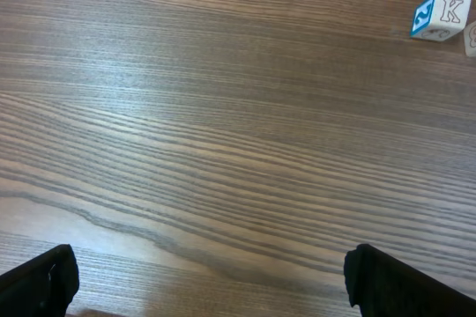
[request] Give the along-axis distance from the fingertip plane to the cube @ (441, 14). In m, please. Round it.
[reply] 0.21 m.
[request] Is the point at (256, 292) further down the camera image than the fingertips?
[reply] Yes.
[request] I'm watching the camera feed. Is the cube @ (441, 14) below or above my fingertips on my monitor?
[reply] Above.
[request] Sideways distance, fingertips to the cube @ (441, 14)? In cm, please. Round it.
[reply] 20 cm right.
